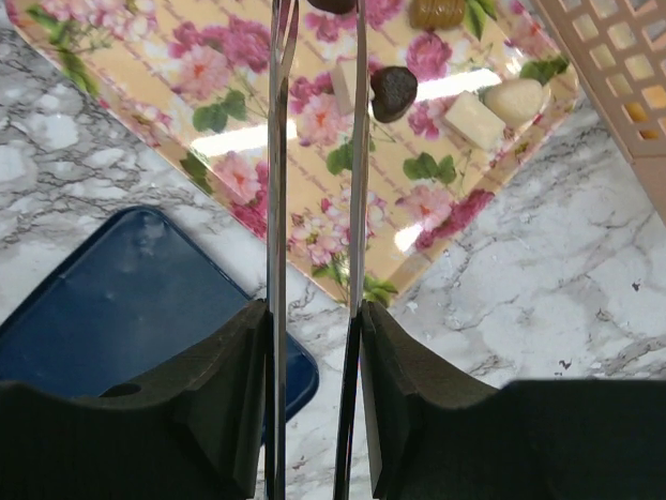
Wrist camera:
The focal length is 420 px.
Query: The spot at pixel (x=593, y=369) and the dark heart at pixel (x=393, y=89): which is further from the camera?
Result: spot at pixel (x=593, y=369)
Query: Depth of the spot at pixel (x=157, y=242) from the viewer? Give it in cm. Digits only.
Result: 28.4
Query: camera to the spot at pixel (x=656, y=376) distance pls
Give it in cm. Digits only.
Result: 32.9
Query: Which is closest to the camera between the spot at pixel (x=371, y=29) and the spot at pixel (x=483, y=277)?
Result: spot at pixel (x=371, y=29)
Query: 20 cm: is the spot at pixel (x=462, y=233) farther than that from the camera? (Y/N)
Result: Y
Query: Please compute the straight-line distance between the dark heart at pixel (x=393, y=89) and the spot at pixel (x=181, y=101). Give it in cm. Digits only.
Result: 13.2
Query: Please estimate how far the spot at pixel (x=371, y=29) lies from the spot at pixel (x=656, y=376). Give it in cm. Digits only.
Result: 34.1
